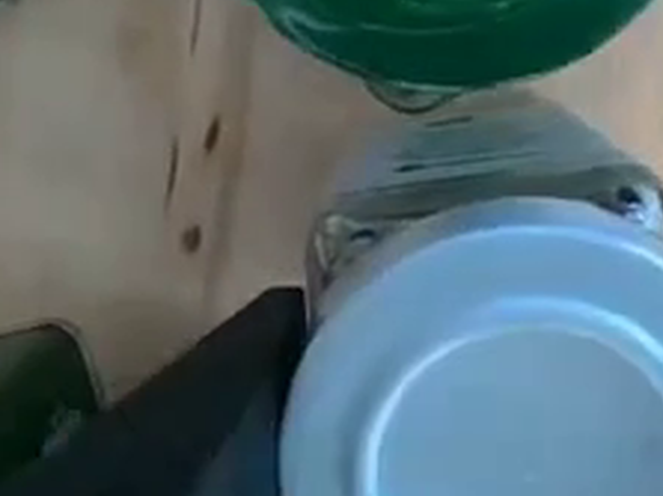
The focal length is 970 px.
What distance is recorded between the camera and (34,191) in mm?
195

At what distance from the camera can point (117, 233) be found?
7.72 inches

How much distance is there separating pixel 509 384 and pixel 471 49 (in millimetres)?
28

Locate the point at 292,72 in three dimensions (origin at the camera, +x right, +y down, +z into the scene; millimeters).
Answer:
(-7, -34, 184)

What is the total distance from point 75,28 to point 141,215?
0.038m

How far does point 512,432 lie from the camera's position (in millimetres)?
82

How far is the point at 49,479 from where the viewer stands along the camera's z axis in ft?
0.220

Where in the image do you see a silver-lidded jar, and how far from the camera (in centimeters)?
(527, 444), 8.2 centimeters

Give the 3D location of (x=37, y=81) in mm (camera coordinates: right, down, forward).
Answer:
(-57, -32, 190)

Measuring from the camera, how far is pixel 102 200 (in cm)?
19.5

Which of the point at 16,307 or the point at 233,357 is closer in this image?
the point at 233,357

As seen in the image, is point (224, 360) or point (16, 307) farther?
point (16, 307)

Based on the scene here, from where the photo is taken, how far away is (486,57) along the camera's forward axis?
0.076 metres

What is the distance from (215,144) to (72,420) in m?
0.060

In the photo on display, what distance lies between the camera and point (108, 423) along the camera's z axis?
75mm

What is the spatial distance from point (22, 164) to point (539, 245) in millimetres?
140

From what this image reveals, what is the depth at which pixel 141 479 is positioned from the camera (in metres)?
0.067

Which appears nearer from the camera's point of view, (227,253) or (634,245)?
(634,245)
